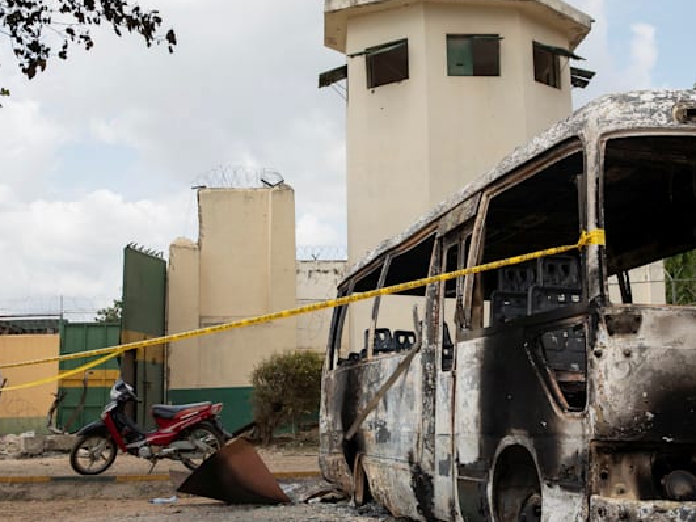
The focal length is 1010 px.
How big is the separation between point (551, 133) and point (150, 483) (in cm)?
825

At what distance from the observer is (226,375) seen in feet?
76.0

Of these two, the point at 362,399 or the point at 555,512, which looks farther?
the point at 362,399

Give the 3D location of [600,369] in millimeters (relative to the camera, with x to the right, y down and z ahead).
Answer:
(978, 418, 3866)

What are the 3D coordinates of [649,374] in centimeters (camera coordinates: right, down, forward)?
(117, 44, 385)

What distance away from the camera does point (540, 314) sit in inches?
176

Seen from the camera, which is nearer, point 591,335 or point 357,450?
point 591,335

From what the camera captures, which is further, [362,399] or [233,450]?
[233,450]

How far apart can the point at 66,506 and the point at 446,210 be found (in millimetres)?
6342

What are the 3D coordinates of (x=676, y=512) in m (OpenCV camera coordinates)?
(1.22, 0.93, 3.70)

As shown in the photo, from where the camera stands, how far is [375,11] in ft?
75.3

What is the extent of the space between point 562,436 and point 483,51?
63.0 feet

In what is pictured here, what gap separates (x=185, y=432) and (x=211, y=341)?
1070 cm

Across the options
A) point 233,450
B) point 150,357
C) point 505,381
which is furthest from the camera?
point 150,357

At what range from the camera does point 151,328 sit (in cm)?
2187

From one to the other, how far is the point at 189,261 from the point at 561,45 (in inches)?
394

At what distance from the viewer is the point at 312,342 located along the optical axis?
24476mm

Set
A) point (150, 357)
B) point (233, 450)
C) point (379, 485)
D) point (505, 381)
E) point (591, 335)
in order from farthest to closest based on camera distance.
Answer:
point (150, 357) → point (233, 450) → point (379, 485) → point (505, 381) → point (591, 335)

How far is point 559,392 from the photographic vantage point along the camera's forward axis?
14.1ft

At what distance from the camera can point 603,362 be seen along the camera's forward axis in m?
3.87

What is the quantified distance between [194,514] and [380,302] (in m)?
2.93

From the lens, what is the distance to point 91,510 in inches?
404

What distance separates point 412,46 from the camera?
2249 cm
